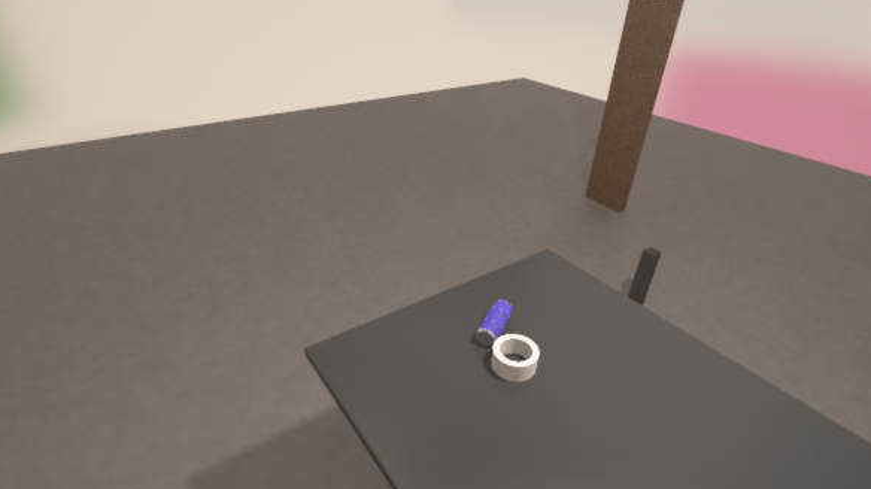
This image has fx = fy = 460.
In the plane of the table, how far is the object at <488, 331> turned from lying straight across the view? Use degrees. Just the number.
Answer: 64
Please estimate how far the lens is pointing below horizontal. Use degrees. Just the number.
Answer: 31
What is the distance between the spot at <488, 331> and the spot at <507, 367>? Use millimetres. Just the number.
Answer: 109
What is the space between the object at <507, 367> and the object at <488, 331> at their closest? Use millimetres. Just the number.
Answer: 11
